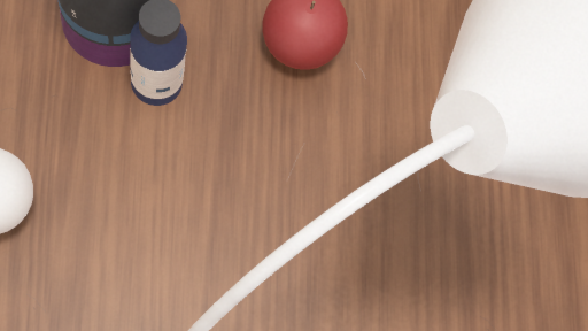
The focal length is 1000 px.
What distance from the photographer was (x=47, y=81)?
0.806 meters

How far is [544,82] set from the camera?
44.9 cm

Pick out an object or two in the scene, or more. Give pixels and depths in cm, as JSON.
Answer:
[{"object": "bottle", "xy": [157, 53], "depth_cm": 72.9}]

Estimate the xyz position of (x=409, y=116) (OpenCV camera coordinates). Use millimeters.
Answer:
(96, -41, 844)

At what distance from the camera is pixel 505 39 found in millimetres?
463

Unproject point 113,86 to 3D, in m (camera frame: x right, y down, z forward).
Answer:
(-0.149, -0.065, 0.813)

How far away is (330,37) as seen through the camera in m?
0.795

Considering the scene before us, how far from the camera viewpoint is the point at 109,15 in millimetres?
732

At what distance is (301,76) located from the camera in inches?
33.12

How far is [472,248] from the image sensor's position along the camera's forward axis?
2.675 feet

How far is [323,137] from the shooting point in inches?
32.55
